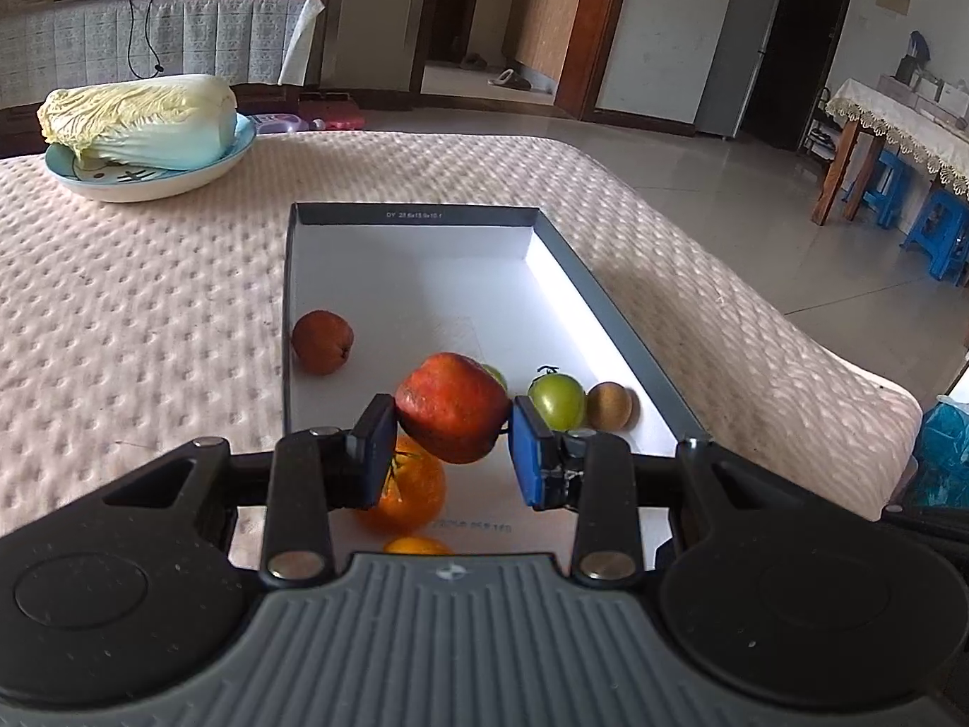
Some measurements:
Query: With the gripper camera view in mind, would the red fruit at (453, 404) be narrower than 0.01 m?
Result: no
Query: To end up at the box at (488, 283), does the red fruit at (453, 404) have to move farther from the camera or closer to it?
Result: farther
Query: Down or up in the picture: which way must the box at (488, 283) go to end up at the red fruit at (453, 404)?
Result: down
